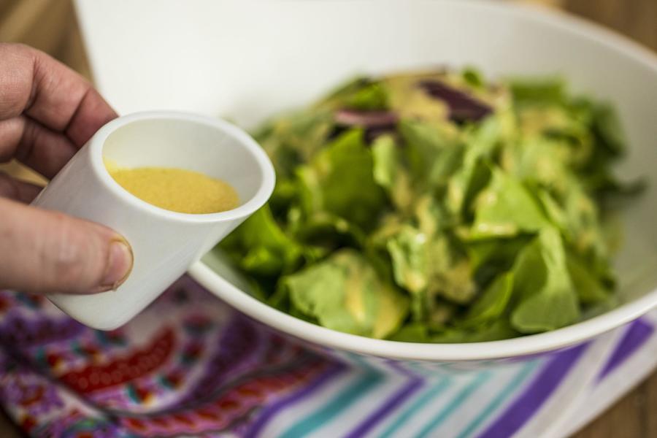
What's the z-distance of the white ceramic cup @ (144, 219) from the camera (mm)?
262 mm
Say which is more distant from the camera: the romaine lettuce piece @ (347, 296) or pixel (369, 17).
pixel (369, 17)
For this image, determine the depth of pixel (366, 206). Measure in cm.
37.1 cm
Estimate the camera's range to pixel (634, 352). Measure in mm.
367 mm
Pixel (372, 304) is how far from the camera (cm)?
34.0 cm
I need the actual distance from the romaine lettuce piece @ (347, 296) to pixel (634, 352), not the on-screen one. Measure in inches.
4.1 in
